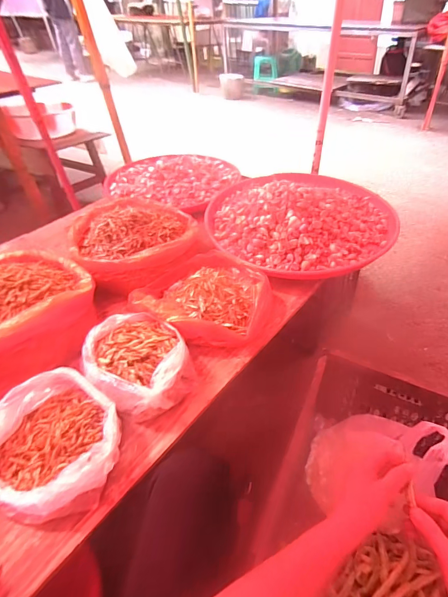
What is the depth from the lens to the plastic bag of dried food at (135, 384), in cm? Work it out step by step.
Edge pixels: (100, 323), (178, 403)
True size across the view ≈ 22.7 cm
Size in pixels = √((178 - 100)² + (403 - 323)²) = 112 px
Focal length ≈ 340 px
Distance from the camera = focal length · true size / size in pixels = 340 · 22.7 / 112 = 68.9 cm
